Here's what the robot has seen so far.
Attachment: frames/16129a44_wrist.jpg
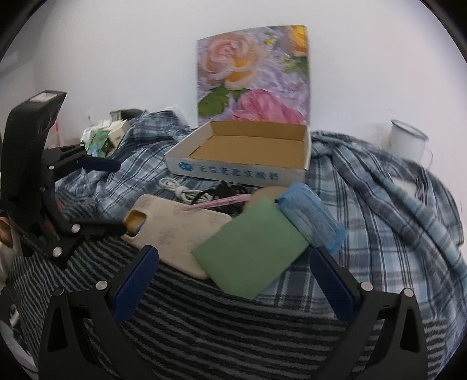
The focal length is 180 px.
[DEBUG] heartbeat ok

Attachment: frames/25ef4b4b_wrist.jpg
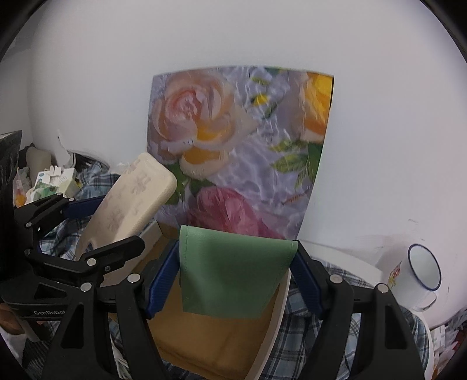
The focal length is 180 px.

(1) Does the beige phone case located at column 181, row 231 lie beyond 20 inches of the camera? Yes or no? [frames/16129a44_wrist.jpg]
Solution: no
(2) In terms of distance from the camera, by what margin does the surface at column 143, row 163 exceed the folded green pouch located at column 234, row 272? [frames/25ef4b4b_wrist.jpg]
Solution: 1.9 inches
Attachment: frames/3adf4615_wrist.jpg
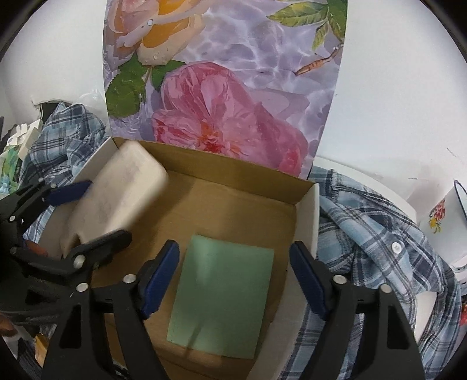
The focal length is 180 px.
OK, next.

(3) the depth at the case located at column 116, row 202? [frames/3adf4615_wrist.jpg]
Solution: 4.8 inches
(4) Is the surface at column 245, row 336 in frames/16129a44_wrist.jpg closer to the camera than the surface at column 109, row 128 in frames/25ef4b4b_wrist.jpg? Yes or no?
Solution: yes
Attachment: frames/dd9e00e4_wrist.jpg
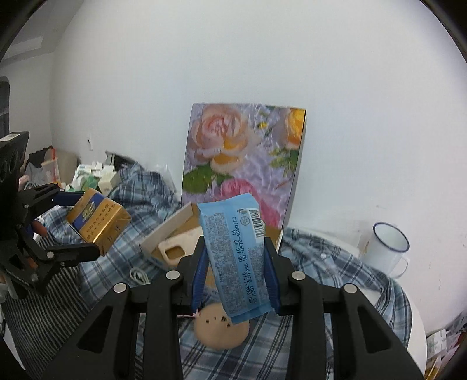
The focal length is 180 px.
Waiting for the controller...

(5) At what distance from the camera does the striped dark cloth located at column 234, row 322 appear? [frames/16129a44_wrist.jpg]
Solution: 4.6 inches
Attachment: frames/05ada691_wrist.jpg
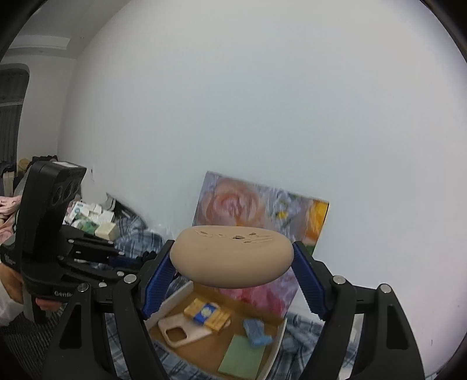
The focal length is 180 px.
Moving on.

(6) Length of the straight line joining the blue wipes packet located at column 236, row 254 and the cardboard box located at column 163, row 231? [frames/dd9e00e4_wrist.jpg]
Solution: 12.3 inches
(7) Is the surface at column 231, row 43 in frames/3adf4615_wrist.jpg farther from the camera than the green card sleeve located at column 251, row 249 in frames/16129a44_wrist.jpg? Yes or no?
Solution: no
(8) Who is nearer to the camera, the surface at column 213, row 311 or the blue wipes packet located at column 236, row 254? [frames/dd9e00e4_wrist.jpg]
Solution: the blue wipes packet located at column 236, row 254
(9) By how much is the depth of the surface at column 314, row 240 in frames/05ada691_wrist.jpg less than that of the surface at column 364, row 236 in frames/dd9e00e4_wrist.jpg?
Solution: 2.5 inches
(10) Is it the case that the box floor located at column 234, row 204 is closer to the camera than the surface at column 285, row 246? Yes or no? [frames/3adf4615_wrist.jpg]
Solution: no
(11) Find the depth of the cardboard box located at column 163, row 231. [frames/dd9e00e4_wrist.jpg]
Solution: 14.4 inches
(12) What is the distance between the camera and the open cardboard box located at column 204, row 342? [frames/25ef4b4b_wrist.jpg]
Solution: 6.7 inches
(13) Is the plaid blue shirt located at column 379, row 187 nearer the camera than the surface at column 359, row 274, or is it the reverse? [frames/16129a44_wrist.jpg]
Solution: the surface at column 359, row 274
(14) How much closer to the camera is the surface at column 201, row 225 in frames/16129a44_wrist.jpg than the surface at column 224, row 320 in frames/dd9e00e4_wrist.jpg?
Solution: 1.3 inches
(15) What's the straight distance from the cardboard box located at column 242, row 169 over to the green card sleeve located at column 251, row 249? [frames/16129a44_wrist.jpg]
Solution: 4.8 inches
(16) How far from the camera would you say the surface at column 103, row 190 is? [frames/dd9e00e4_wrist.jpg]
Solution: 18.4 inches
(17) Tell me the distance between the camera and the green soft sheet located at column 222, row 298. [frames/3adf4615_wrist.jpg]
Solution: 4.6 inches
